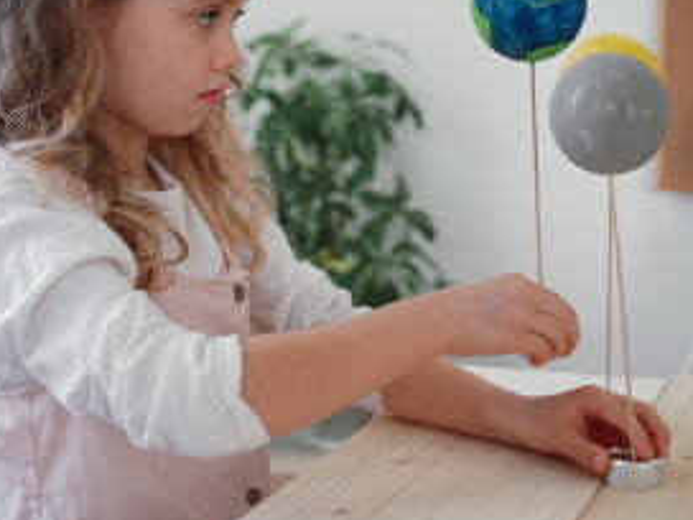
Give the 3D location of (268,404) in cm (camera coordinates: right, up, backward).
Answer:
(-5, -10, -89)

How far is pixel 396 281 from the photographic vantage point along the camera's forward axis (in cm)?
256

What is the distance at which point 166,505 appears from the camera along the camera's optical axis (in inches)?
44.7

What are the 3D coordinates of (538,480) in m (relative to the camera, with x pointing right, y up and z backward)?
(0.15, -0.17, -0.95)

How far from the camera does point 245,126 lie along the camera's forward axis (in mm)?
2736

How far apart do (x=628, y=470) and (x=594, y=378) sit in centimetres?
44

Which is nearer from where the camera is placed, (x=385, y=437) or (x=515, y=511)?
(x=515, y=511)

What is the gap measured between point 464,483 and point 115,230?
0.38 meters

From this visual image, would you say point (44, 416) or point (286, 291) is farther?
point (286, 291)

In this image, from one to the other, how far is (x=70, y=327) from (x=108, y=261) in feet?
0.26

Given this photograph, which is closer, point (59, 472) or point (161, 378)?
point (161, 378)

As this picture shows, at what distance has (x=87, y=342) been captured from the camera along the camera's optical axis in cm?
92

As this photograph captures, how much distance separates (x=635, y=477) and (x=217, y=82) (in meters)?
0.50

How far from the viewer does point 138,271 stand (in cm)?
110

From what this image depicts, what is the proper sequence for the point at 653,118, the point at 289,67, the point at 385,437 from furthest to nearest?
the point at 289,67 → the point at 385,437 → the point at 653,118

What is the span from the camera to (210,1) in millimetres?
1100

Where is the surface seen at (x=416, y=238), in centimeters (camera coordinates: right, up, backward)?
(15, 5, -276)

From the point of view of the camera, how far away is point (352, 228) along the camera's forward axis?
2.79m

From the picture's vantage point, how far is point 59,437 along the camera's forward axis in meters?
1.12

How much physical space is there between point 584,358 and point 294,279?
1.51 meters

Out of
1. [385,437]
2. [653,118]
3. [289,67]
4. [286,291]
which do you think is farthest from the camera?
[289,67]

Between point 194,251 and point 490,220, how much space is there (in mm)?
1545

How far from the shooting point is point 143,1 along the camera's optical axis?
1.10 meters
